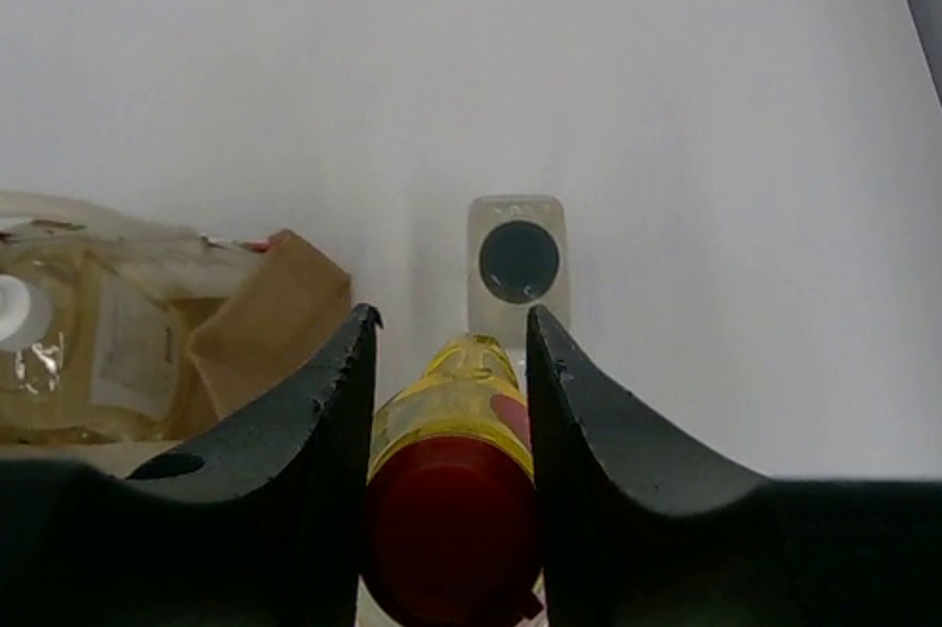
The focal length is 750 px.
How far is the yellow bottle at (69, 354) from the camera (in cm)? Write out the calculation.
Physical size: about 9.8 cm
Edges: (67, 242), (72, 440)
Apparent size = sqrt((72 - 67)^2 + (440 - 242)^2) = 198 px
Depth = focal length * physical size / apparent size = 750 * 9.8 / 198 = 37.1 cm
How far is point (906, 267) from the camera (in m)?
0.505
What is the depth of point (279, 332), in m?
0.379
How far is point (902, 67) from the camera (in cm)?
56.3
